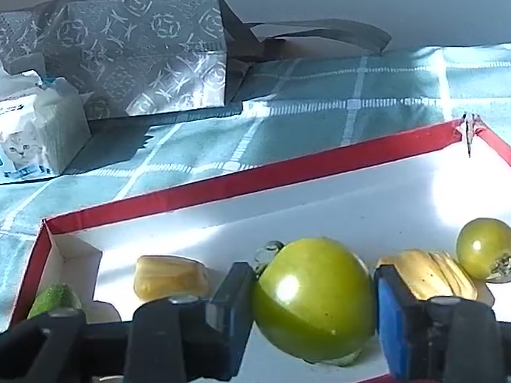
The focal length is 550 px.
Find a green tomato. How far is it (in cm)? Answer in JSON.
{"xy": [314, 294], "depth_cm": 13.3}
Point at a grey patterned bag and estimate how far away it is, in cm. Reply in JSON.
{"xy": [133, 54], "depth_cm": 55.7}
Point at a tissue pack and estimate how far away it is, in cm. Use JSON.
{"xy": [27, 134], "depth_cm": 45.5}
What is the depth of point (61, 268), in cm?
34.2
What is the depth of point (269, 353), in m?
0.261
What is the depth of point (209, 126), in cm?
53.5
